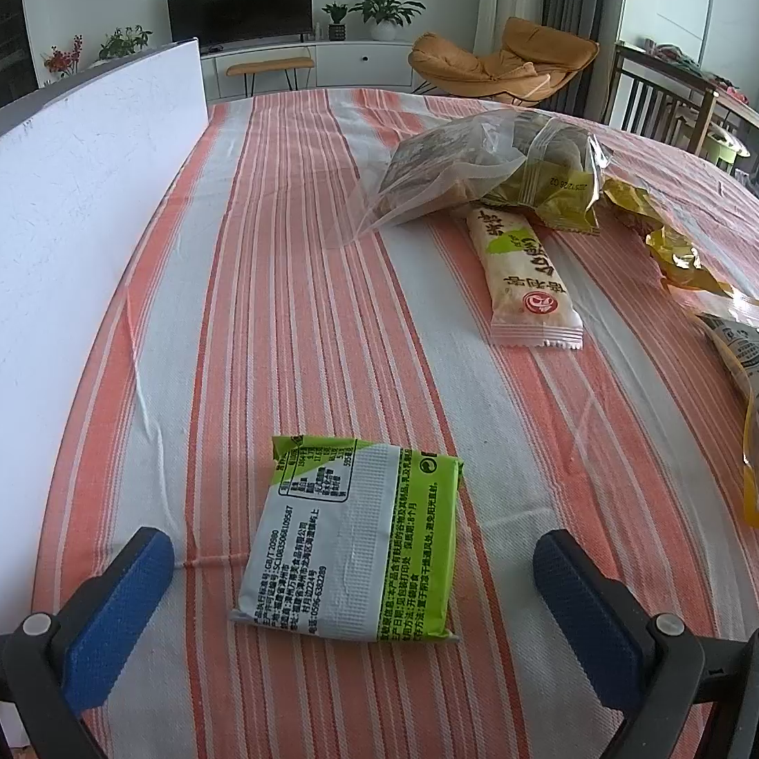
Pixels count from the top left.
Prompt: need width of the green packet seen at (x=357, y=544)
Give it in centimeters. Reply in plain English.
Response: About 4.8 cm across.

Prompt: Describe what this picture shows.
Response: A gripper with blue pads is positioned around a green and white packet on a red and white striped cloth, with more packaged items further back and a living room beyond.

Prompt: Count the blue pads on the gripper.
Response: There are two blue pads.

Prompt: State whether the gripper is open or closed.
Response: The gripper is open.

